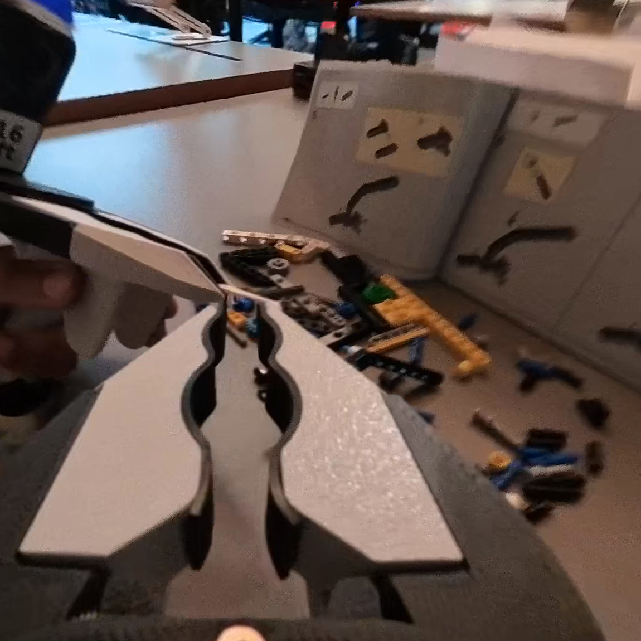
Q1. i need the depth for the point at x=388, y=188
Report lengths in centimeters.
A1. about 34.2 centimeters

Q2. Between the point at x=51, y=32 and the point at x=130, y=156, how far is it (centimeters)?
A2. about 38.3 centimeters

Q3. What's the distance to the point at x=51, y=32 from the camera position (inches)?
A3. about 7.9 inches

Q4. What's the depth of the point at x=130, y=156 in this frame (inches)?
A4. about 22.0 inches

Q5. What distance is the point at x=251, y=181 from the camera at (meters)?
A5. about 0.502 meters

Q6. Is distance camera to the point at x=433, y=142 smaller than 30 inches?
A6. yes

